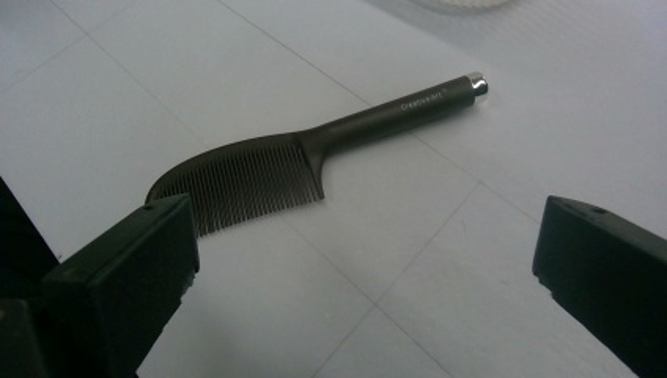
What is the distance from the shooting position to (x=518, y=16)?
0.242 meters

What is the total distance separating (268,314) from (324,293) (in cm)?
3.2

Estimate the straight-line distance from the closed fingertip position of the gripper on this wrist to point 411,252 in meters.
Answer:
0.086

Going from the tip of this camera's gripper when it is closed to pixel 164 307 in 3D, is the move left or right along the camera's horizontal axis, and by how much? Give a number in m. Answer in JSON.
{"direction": "left", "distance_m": 0.046}

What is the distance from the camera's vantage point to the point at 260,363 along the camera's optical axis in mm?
172

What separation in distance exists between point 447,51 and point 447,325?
0.178 m

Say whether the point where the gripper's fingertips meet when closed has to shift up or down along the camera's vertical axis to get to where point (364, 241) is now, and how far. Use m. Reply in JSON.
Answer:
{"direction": "down", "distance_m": 0.023}

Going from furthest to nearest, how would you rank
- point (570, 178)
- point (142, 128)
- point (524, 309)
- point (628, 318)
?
point (142, 128), point (570, 178), point (524, 309), point (628, 318)

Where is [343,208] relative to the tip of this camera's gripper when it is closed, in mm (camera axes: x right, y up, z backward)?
(-3, -5, -87)

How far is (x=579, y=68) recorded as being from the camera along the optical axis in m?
0.222

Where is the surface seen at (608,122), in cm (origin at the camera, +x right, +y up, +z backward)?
(16.6, 4.0, -20.5)

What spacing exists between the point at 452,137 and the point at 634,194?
4.02 inches

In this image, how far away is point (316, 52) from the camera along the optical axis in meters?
0.246

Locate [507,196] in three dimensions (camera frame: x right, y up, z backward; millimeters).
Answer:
(99, -4, -194)

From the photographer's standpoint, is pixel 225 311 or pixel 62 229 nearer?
pixel 225 311

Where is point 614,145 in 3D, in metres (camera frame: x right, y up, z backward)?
(0.165, 0.025, -0.199)

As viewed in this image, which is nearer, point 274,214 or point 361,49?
point 274,214

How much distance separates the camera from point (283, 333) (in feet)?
0.579

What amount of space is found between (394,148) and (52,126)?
0.783 ft

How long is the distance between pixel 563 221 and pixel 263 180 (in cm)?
15.5

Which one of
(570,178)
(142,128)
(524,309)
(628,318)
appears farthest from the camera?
(142,128)

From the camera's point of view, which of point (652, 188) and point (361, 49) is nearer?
point (652, 188)

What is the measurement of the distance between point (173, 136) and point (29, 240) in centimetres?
10.7

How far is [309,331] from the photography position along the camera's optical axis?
17.6 centimetres

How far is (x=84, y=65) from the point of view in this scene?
26.0 cm

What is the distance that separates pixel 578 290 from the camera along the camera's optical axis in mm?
79

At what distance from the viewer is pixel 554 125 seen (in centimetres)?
20.8
